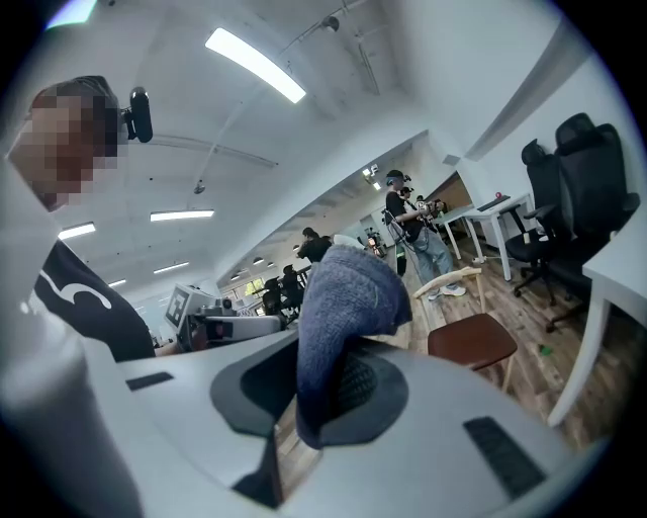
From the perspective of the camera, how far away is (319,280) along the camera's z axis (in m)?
0.09

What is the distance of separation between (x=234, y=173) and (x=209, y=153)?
1.02 meters

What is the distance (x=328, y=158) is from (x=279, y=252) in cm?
313.0

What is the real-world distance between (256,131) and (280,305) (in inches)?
116.24

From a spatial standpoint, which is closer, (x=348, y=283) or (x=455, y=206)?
(x=348, y=283)

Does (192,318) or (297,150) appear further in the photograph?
(297,150)

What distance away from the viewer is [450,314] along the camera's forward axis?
3.915 ft

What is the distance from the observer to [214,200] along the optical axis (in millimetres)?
3120

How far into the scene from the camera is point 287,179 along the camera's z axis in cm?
301.9

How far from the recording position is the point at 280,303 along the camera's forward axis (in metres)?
2.33

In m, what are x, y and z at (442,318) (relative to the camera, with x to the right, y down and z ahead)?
(1.253, 0.589, 1.220)

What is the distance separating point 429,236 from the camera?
4.975 feet

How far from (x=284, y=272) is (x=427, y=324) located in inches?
101.45

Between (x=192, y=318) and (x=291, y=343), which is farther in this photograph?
(x=192, y=318)

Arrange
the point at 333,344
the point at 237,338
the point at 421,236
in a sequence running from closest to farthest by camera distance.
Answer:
the point at 333,344, the point at 237,338, the point at 421,236

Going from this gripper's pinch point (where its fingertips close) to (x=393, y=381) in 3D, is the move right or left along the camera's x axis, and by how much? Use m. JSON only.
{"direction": "right", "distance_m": 0.039}

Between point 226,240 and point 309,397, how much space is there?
4.94 m

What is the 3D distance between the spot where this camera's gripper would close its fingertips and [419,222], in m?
1.98

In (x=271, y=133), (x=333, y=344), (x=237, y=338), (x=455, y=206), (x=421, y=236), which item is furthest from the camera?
(x=455, y=206)

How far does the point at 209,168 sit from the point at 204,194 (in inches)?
28.33

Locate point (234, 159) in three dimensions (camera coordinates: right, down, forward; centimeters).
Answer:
(-155.7, -188.2, 236.9)

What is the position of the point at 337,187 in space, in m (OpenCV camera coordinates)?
(0.382, -1.351, 2.712)

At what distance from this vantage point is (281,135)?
7.800 feet

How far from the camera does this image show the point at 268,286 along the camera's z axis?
2.13m

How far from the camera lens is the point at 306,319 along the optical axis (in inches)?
3.20

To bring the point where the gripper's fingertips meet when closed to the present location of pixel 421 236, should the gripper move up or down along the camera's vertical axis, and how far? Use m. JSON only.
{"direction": "up", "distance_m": 0.321}

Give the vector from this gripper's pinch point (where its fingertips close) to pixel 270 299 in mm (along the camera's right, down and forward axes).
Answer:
(-679, 549, 2061)
